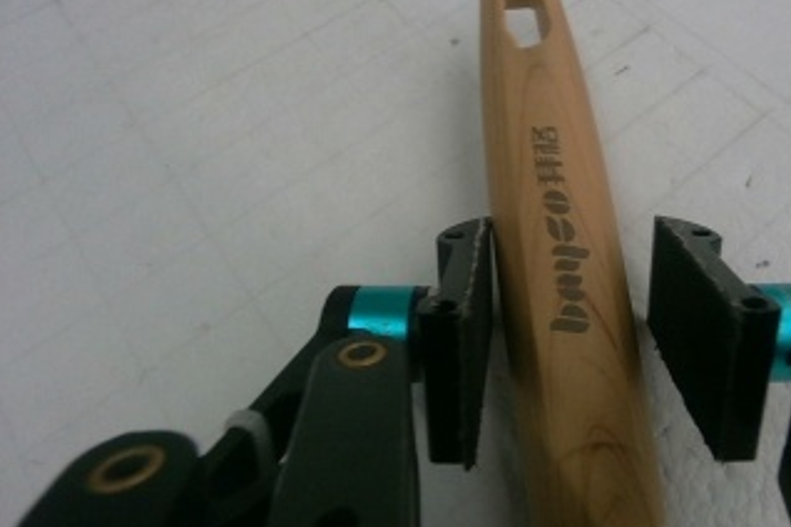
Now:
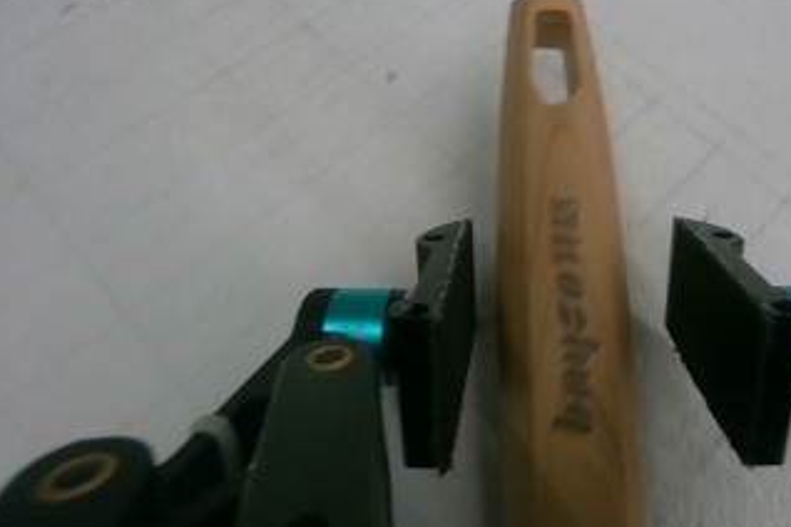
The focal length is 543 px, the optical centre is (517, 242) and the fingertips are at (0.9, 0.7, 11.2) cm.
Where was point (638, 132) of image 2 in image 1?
[685, 97]
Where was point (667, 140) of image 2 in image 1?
[715, 105]
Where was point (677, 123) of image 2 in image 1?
[726, 90]
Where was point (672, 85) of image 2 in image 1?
[722, 56]
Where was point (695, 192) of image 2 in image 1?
[740, 154]
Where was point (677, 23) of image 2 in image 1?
[730, 0]
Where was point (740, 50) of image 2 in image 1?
out of view
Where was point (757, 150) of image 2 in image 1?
out of view
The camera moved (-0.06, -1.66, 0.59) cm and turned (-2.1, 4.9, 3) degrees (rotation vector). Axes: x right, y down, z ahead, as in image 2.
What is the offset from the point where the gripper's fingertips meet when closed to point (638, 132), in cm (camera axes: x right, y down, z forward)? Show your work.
In image 1: (685, 97)
Lens distortion: small
With the camera's turn undone = (685, 97) rotated by (2.1, -4.9, -3) degrees = (629, 72)
Disparity in y = 72 - 132 = -60 px
Pixels from centre = 72 - 242 = -170 px
Depth = (focal length * move down - pixels from centre * move ahead) / disparity = (543 * (-1.66) - (-170) * 0.59) / (-60) = (-901.38 - (-100.3)) / (-60) = -801.08 / (-60) = 13.4 cm
Right of the camera = (x - centre x) * depth / focal length = (638 - 517) * 13.4 / 543 = 3.0 cm
Down from the camera = (y - centre y) * depth / focal length = (132 - 242) * 13.4 / 543 = -2.7 cm
Offset = (right, down, depth) - fingertips = (3.0, -2.7, 13.4) - (0.9, 0.7, 11.2) = (2.1, -3.4, 2.2) cm
Would closing now pinch that exact spot? no
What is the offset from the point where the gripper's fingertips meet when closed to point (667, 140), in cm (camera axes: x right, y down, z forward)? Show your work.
In image 1: (715, 105)
Lens distortion: small
With the camera's turn undone = (715, 105) rotated by (2.1, -4.9, -3) degrees = (658, 79)
Disparity in y = 79 - 140 = -61 px
Pixels from centre = 79 - 242 = -163 px
Depth = (focal length * move down - pixels from centre * move ahead) / disparity = (543 * (-1.66) - (-163) * 0.59) / (-61) = (-901.38 - (-96.17)) / (-61) = -805.21 / (-61) = 13.2 cm
Right of the camera = (x - centre x) * depth / focal length = (667 - 517) * 13.2 / 543 = 3.6 cm
Down from the camera = (y - centre y) * depth / focal length = (140 - 242) * 13.2 / 543 = -2.5 cm
Offset = (right, down, depth) - fingertips = (3.6, -2.5, 13.2) - (0.9, 0.7, 11.2) = (2.7, -3.2, 2.0) cm
Would closing now pinch that exact spot? no
